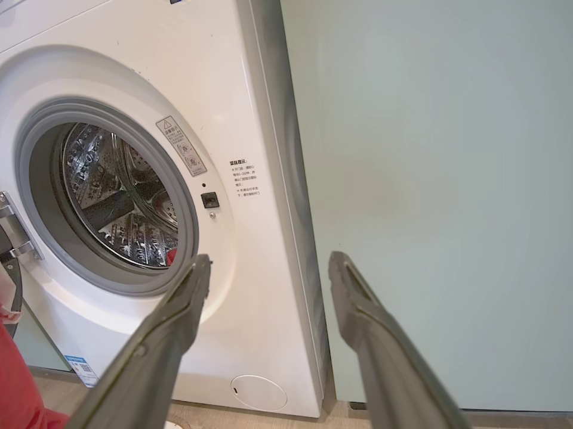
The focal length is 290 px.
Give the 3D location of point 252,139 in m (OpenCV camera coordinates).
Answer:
(-0.039, -0.086, 0.333)

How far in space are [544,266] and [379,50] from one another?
1.043ft

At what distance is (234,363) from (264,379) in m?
0.062

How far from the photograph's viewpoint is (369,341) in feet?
0.249

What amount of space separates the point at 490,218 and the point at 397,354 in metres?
0.343

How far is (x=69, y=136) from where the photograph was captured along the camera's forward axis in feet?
1.581

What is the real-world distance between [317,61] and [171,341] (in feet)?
0.981

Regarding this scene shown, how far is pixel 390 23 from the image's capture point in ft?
0.905

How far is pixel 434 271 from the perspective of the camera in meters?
0.382

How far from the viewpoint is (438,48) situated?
280 millimetres

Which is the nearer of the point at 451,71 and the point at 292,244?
the point at 451,71

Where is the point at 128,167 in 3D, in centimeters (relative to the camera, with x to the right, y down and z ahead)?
(-42.9, -12.8, 76.3)

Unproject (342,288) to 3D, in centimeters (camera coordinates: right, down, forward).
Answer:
(1.7, 2.3, 9.1)

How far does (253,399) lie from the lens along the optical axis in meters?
0.563

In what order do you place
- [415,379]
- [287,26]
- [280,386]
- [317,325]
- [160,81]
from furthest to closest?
[280,386]
[317,325]
[160,81]
[287,26]
[415,379]

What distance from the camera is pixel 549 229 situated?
340mm

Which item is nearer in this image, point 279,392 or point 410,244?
point 410,244

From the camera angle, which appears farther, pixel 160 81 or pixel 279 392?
pixel 279 392

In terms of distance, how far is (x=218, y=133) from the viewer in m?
0.336

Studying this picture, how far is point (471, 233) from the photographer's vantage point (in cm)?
35.4

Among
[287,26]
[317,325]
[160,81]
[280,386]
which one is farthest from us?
[280,386]

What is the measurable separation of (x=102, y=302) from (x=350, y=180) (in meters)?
0.521

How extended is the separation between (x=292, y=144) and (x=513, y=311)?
1.176 ft
